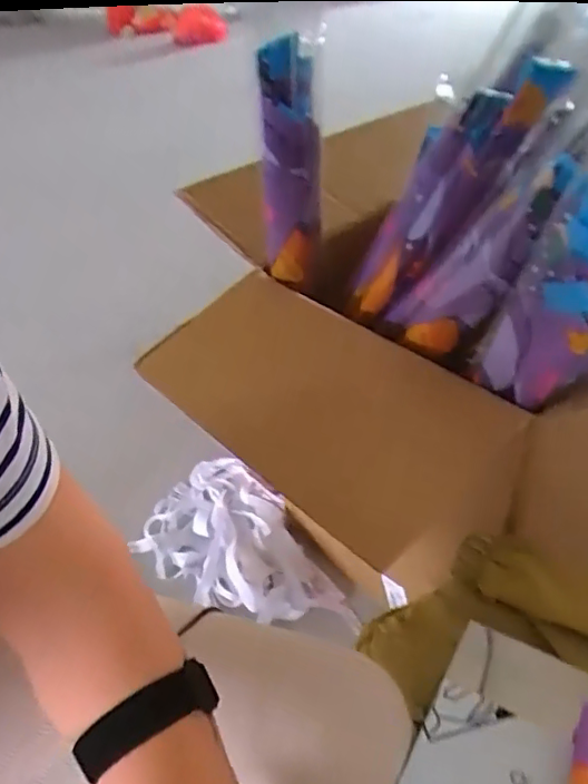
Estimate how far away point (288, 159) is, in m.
0.668
